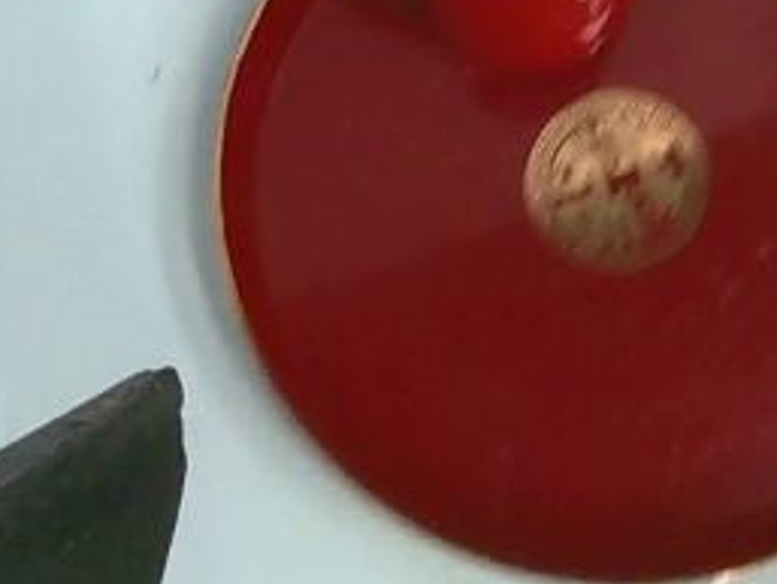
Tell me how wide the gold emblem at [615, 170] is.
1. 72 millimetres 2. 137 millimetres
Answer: 1. 72 millimetres
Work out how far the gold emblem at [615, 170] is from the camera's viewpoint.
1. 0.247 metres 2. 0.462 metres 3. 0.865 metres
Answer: 2. 0.462 metres
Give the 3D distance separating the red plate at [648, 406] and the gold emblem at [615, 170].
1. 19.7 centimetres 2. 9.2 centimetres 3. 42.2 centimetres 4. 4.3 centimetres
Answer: 2. 9.2 centimetres
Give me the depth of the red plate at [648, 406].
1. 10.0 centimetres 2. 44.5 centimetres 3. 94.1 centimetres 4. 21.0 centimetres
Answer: 2. 44.5 centimetres
